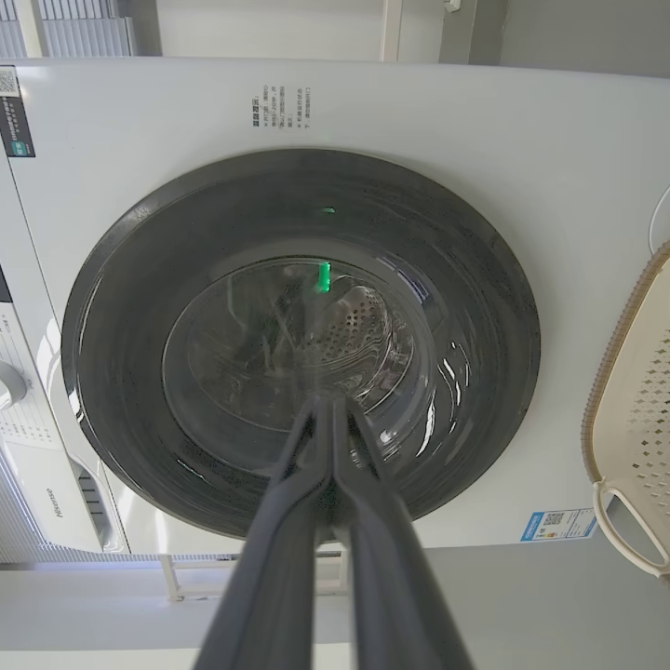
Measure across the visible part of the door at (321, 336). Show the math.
True size ≈ 43.2 cm
Edge pixels: (63, 366), (536, 312)
Size in the image = √((536 − 63)² + (366 − 312)²) = 476 px
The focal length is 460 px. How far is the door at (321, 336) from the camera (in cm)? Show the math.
Distance = focal length × true size ÷ size in the image = 460 × 43.2 ÷ 476 = 41.7 cm
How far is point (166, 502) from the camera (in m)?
0.523
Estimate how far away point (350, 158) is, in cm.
32.9
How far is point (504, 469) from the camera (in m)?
0.564
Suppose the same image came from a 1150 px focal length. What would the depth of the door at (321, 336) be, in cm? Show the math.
Distance = focal length × true size ÷ size in the image = 1150 × 43.2 ÷ 476 = 104.4 cm
